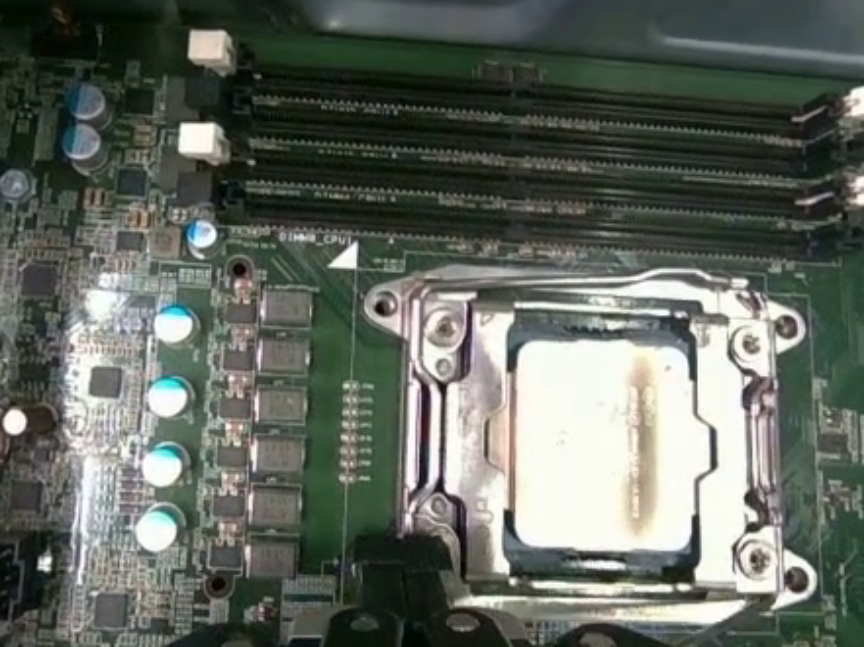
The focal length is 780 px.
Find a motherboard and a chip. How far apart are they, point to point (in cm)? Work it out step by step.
Motherboard: at (220, 310), depth ≈ 17.1 cm
Chip: at (285, 308), depth ≈ 16.6 cm
Offset across the image ≈ 1.5 cm
Depth offset = 17.1 − 16.6 = 0.5 cm
Total distance = √(offset across the image² + depth offset²) = √(1.5² + 0.5²) = 1.6 cm
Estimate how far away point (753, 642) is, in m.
0.170
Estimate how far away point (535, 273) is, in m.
0.177
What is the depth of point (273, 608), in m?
0.162
